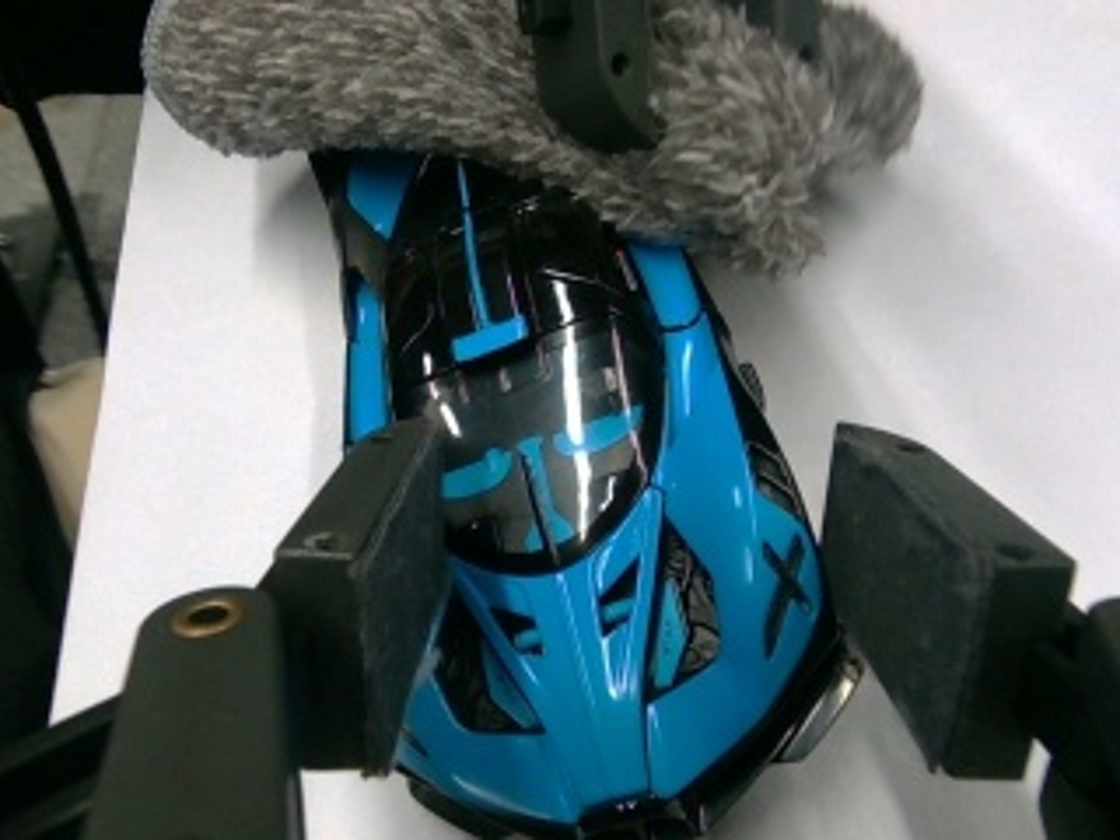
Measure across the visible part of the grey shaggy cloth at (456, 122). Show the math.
Actual size: about 15.5 cm
Endpoints: (169, 108), (900, 146)
Size in the image = sqrt((900 - 169)^2 + (146 - 108)^2) = 732 px
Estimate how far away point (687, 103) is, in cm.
11.6
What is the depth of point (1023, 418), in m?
0.146
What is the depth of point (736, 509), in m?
0.087
